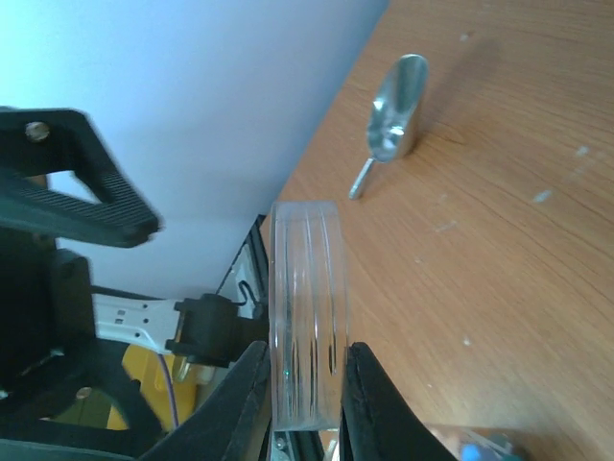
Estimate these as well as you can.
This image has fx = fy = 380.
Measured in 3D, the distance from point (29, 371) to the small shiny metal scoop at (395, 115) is 38.0cm.
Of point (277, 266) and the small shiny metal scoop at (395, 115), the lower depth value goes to point (277, 266).
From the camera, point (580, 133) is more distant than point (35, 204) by 15.7cm.
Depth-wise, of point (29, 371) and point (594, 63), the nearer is point (29, 371).
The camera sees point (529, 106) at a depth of 30.5cm.
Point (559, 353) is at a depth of 23.4cm.
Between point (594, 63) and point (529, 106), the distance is 4.8cm.
